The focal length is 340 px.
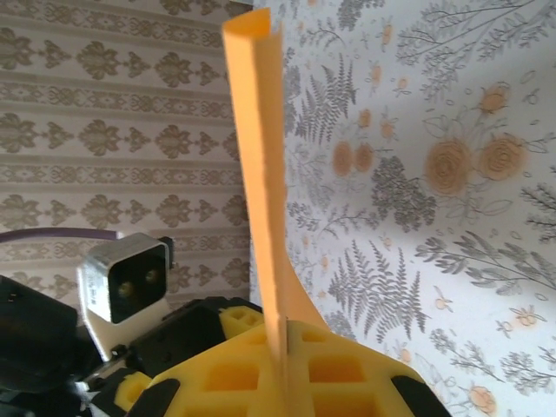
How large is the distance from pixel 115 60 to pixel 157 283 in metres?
0.583

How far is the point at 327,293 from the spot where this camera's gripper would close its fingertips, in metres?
0.344

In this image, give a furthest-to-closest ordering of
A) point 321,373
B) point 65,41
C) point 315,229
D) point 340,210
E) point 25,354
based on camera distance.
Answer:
point 65,41, point 315,229, point 340,210, point 25,354, point 321,373

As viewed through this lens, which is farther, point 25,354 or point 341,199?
point 341,199

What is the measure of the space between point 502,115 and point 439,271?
0.119 metres

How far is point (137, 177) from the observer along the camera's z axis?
2.193 feet

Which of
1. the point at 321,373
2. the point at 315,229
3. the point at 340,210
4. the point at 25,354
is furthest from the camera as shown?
the point at 315,229

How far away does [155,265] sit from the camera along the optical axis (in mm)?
207

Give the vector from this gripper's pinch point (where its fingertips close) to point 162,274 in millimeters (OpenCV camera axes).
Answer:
(-76, 7, 120)

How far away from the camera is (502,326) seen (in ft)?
0.699

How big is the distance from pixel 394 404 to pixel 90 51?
2.450 ft

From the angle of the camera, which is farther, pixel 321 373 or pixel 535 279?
pixel 535 279

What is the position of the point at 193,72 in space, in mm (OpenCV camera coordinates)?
(-178, -277, 689)

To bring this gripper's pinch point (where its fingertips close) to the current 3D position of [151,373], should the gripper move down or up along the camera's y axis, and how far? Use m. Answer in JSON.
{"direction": "down", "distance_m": 0.062}

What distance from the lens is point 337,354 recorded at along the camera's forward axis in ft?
0.235

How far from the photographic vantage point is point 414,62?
27.9 cm

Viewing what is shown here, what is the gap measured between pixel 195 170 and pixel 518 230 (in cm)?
60.6

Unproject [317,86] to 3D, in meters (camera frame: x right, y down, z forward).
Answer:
(0.048, -0.157, 0.437)

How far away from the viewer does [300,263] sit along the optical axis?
1.629 feet

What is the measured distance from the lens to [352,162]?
36.7cm

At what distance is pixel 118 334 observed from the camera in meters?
0.211

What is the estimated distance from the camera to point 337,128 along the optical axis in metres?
0.393

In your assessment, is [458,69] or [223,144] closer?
[458,69]

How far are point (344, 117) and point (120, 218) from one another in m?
0.494

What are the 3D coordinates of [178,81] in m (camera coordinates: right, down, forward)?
(-0.206, -0.256, 0.680)

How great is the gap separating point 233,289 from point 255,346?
2.334 ft

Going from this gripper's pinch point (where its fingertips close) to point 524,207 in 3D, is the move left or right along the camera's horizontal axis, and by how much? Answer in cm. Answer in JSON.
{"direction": "right", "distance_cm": 14.4}
